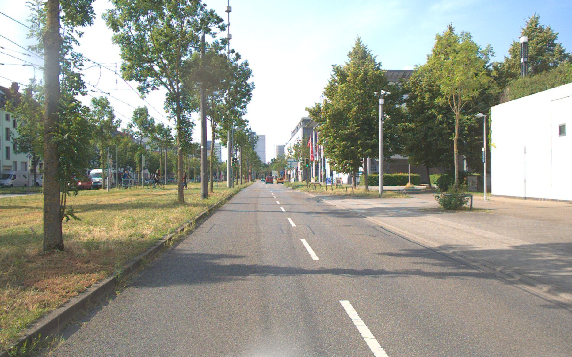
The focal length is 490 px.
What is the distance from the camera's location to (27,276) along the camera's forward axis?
21.5 feet

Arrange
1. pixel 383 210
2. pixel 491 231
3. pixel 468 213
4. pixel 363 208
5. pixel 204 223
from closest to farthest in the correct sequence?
pixel 491 231 < pixel 204 223 < pixel 468 213 < pixel 383 210 < pixel 363 208

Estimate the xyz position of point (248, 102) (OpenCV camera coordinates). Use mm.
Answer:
(-2621, -5051, 34256)

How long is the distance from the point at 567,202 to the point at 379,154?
1511 cm

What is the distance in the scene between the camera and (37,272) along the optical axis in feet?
22.0

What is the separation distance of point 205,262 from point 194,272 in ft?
3.00

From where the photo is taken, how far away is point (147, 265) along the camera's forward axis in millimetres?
8215

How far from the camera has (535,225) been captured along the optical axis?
1406 centimetres

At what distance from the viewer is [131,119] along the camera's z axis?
59.0 metres

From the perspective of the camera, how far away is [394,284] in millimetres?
7009

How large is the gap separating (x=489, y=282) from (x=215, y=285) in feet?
13.3

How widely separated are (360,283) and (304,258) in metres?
2.26

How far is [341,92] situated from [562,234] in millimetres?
26791

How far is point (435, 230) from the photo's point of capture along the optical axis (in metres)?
13.8

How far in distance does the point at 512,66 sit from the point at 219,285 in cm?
3915

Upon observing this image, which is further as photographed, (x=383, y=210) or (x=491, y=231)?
(x=383, y=210)

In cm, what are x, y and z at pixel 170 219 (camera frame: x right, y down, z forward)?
(-336, 113, 1445)

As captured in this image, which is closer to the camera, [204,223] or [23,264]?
[23,264]

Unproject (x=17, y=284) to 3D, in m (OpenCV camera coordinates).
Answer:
(-3.30, 1.24, 6.14)

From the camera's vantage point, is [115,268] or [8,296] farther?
[115,268]

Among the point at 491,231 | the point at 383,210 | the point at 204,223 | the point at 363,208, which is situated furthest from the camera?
the point at 363,208

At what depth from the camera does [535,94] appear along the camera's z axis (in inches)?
1051

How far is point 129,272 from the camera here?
701 cm
